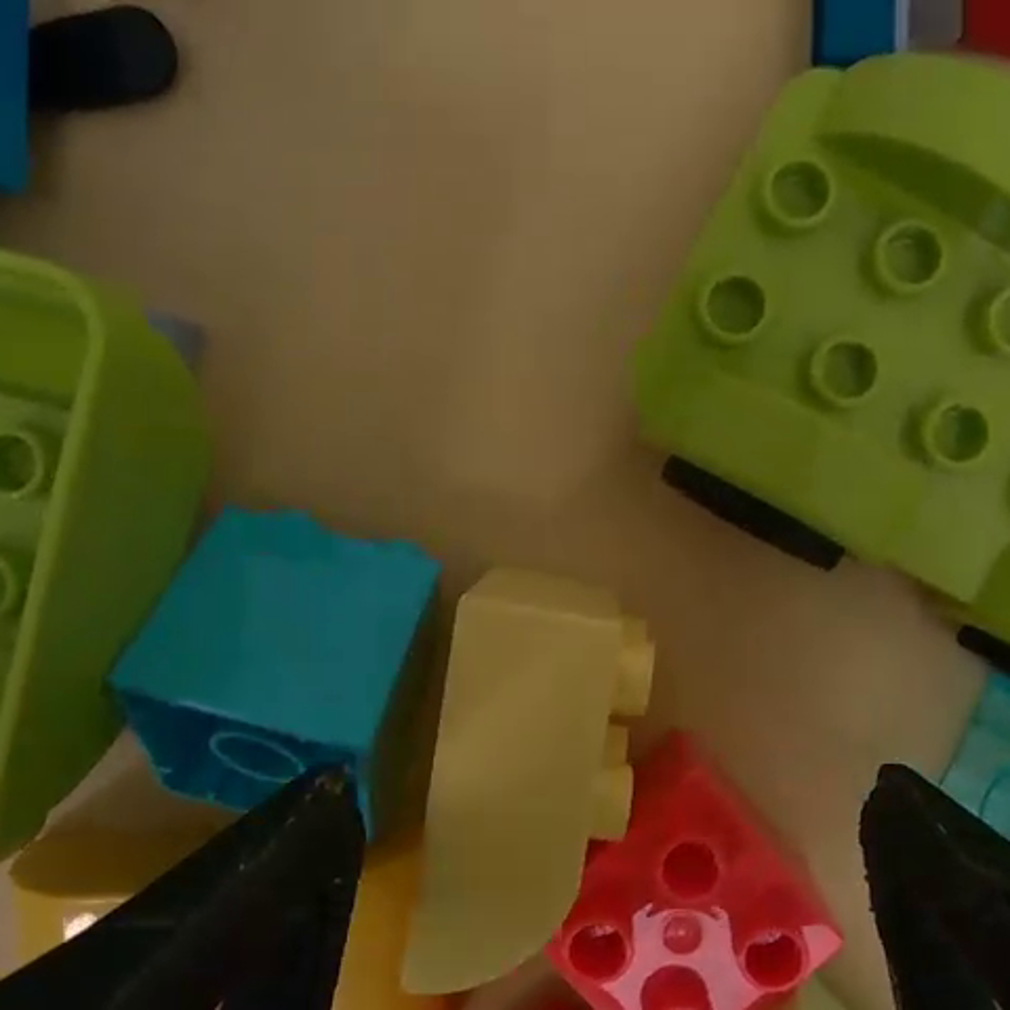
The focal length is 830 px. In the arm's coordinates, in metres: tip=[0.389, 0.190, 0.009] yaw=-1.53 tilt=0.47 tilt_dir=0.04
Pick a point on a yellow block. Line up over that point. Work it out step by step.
Yellow block: pixel (512, 777)
Where the gripper would land: (607, 800)
Offset right in the image ≈ -0.012 m
Offset up in the image ≈ 0.003 m
Image right, in the arm's axes = (cos(yaw), sin(yaw)) = (cos(-1.53), sin(-1.53)) = (0.041, -0.999)
Image up, in the arm's axes = (-sin(yaw), cos(yaw)) = (0.999, 0.041)
Move = offset right * image right + offset up * image up = -0.012 * (0.041, -0.999) + 0.003 * (0.999, 0.041) = (0.003, 0.012) m
Goal = tip + move = (0.389, 0.190) + (0.003, 0.012) = (0.392, 0.202) m
Length of the move = sqrt(0.003^2 + 0.012^2) = 0.012 m
Lined up to begin with (within 0.02 m)? 0.012 < 0.02, so yes
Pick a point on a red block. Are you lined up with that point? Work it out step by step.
Red block: pixel (693, 895)
Where the gripper would land: (607, 800)
Offset right in the image ≈ 0.011 m
Offset up in the image ≈ -0.015 m
Image right, in the arm's axes = (cos(yaw), sin(yaw)) = (cos(-1.53), sin(-1.53)) = (0.041, -0.999)
Image up, in the arm's axes = (-sin(yaw), cos(yaw)) = (0.999, 0.041)
Move = offset right * image right + offset up * image up = 0.011 * (0.041, -0.999) + (-0.015) * (0.999, 0.041) = (-0.015, -0.012) m
Goal = tip + move = (0.389, 0.190) + (-0.015, -0.012) = (0.374, 0.178) m
Length of the move = sqrt((-0.015)^2 + (-0.012)^2) = 0.019 m
Lined up (within 0.02 m)? 0.019 < 0.02, so yes
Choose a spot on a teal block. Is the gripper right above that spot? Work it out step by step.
Teal block: pixel (278, 642)
Where the gripper would land: (607, 800)
Offset right in the image ≈ -0.043 m
Offset up in the image ≈ 0.018 m
Image right, in the arm's axes = (cos(yaw), sin(yaw)) = (cos(-1.53), sin(-1.53)) = (0.041, -0.999)
Image up, in the arm's axes = (-sin(yaw), cos(yaw)) = (0.999, 0.041)
Move = offset right * image right + offset up * image up = -0.043 * (0.041, -0.999) + 0.018 * (0.999, 0.041) = (0.016, 0.044) m
Goal = tip + move = (0.389, 0.190) + (0.016, 0.044) = (0.405, 0.234) m
Length of the move = sqrt(0.016^2 + 0.044^2) = 0.047 m
Lined up (within 0.02 m)? 0.047 >= 0.02, so no
